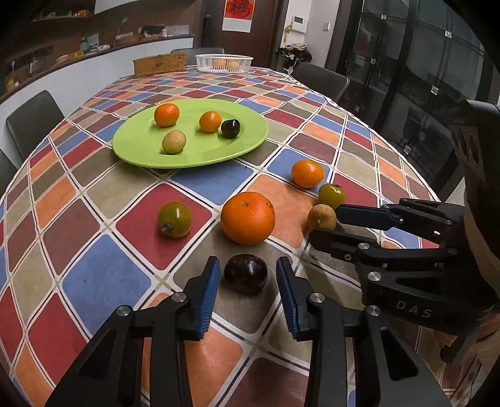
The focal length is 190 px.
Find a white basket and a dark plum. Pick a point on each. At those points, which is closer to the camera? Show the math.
White basket: pixel (223, 63), depth ≈ 58.6 cm
Dark plum: pixel (246, 274), depth ≈ 11.1 cm
Comparison: 11.1 < 58.6
Answer: dark plum
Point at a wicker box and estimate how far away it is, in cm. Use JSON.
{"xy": [160, 63], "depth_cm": 60.2}
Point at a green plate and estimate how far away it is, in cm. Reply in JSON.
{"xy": [250, 144], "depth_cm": 20.9}
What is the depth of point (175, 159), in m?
0.182
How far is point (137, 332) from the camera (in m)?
0.061
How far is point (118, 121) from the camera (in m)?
0.279
